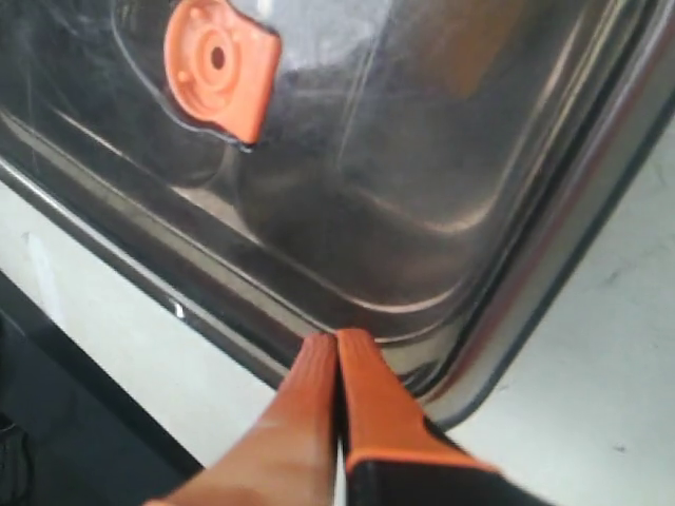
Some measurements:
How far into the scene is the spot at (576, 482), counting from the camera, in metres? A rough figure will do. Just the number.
0.18

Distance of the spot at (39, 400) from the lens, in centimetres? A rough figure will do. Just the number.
37

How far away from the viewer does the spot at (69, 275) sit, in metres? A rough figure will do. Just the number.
0.33

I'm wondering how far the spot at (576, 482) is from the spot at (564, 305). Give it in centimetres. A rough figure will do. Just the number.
6

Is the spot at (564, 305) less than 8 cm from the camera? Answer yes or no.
no

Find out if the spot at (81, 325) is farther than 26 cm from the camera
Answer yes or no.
yes

